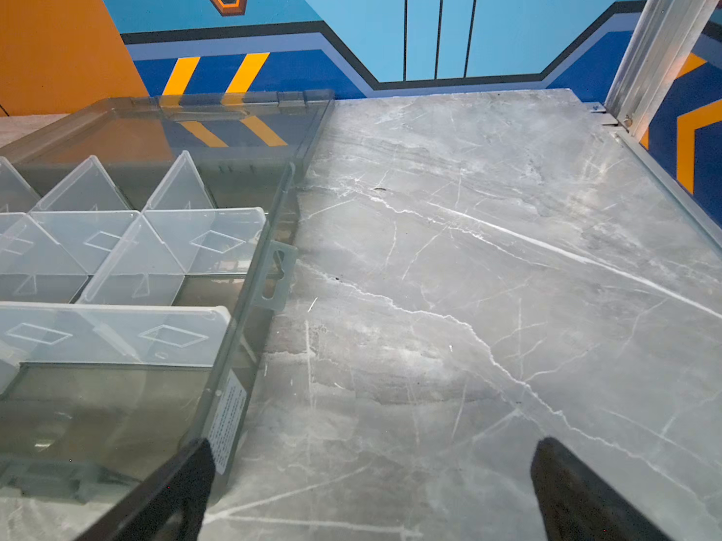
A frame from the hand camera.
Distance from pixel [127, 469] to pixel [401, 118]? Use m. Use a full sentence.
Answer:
The actual distance between pixel [401, 118] and pixel [127, 469] is close to 0.362 m.
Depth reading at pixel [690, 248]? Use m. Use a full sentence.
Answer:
The picture puts pixel [690, 248] at a depth of 0.224 m.
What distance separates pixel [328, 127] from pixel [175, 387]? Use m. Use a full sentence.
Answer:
Measured in 3D, the distance from pixel [328, 127] to pixel [175, 387] is 0.285 m.
